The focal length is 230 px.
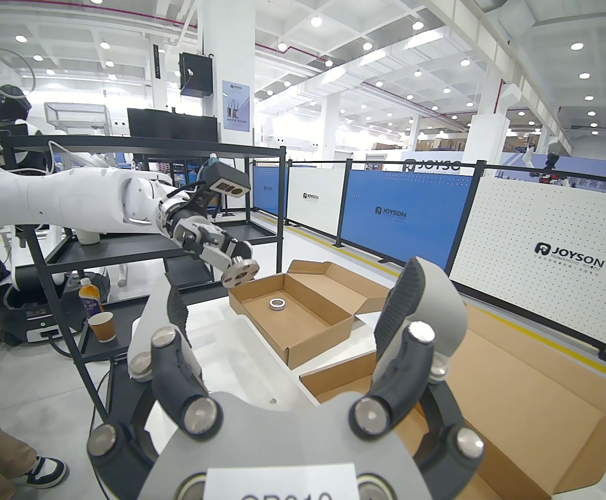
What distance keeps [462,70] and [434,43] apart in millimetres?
1250

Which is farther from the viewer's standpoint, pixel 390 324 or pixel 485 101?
pixel 485 101

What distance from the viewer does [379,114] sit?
572.2cm

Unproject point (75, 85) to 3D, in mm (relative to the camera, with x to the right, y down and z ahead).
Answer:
(-4404, -3136, 4117)

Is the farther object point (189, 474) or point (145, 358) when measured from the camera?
point (145, 358)

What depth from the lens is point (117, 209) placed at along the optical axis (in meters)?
0.39

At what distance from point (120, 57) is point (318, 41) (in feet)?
11.92

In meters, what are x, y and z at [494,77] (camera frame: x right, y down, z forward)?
(2.941, -2.460, 3.076)

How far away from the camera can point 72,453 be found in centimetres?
89.3

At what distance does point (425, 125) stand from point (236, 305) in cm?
705.4

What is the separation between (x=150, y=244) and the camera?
81.9 centimetres

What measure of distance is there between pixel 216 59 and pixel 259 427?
7.147ft

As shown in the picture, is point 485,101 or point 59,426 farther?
point 485,101

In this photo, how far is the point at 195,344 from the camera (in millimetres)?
512

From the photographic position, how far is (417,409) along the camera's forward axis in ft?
1.27

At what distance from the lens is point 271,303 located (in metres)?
0.67

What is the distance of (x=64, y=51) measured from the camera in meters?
3.44
